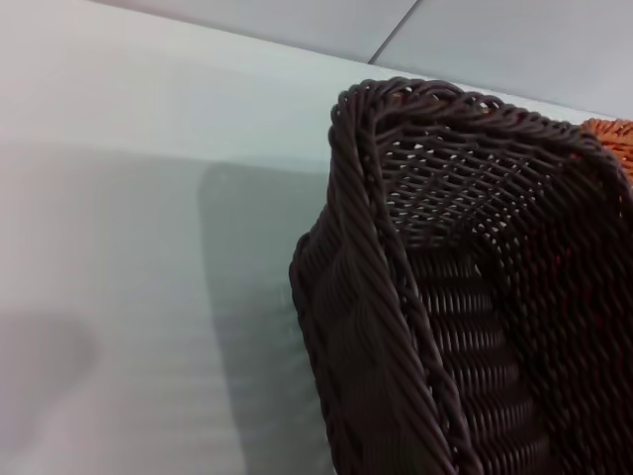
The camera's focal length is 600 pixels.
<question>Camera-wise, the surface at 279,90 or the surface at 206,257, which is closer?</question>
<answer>The surface at 206,257.</answer>
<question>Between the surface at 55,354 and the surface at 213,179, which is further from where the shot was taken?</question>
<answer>The surface at 213,179.</answer>
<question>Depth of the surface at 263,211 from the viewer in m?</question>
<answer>0.385 metres.</answer>
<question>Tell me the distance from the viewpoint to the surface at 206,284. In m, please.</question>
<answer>0.339 metres.</answer>
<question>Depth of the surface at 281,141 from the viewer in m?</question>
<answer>0.424 metres.</answer>
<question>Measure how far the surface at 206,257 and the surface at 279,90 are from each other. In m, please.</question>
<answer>0.164 metres.</answer>
